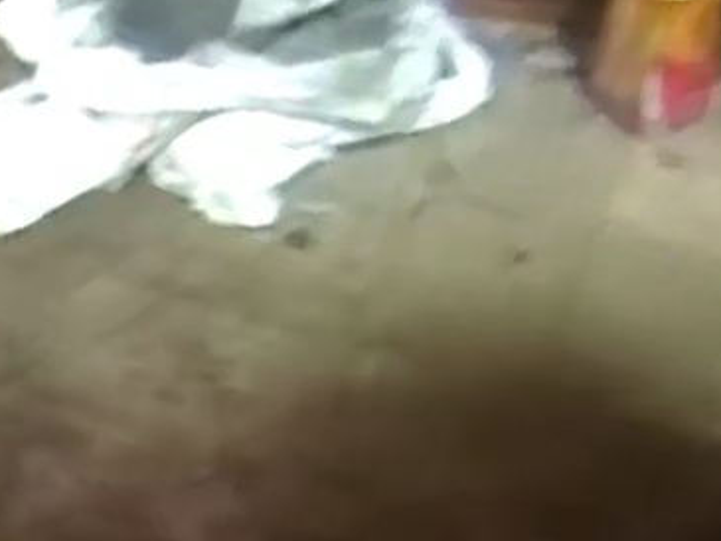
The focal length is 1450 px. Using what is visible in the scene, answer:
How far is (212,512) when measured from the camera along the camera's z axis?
0.615 metres

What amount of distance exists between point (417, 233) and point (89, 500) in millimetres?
241

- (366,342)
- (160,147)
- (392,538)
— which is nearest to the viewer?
(392,538)

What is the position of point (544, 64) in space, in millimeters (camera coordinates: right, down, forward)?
(110, -124, 895)

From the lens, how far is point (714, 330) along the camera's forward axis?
0.734m

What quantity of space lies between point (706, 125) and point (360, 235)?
0.690 ft

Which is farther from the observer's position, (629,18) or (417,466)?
(629,18)

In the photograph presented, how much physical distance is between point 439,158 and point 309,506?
262 mm

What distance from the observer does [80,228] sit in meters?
0.758

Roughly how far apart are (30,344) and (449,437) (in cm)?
20.6

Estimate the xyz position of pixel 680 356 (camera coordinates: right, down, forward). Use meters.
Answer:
(0.156, 0.042, 0.714)

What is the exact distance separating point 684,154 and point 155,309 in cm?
31.2

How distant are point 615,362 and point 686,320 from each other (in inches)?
2.17

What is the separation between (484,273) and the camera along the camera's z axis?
0.757 metres

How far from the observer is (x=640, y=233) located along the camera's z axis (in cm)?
78.4

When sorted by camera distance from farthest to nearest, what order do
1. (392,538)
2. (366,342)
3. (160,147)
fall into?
(160,147) > (366,342) > (392,538)

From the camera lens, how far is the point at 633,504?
62.6 centimetres

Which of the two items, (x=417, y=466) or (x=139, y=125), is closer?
(x=417, y=466)

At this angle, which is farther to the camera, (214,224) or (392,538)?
(214,224)

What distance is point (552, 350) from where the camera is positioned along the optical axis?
0.709m

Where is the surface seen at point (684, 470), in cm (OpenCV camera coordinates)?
(14.2, 8.8, 64.0)

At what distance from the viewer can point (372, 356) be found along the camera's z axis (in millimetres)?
694

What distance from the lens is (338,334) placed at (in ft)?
2.315
